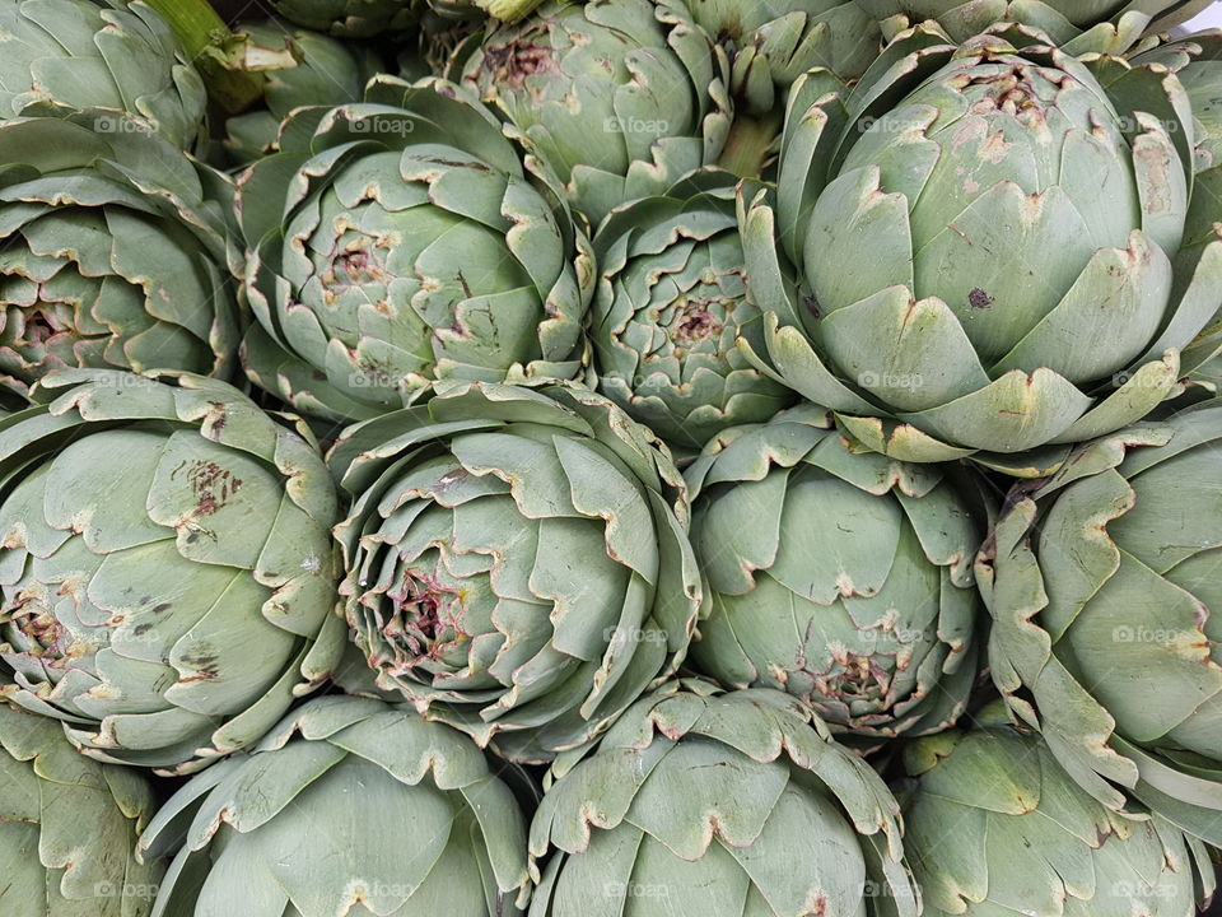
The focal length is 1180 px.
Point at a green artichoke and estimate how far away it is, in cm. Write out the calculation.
Position in the image: (517, 562)
Edge pixels: (400, 412), (626, 707)
Span in the image = √((626 - 400)² + (707 - 412)²) = 372 px
Real span ≈ 10.5 cm
Depth = focal length · real span / span in the image = 1180 · 10.5 / 372 = 33.3 cm
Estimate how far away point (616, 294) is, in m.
0.381
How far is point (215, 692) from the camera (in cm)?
33.2
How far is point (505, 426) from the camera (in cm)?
35.0
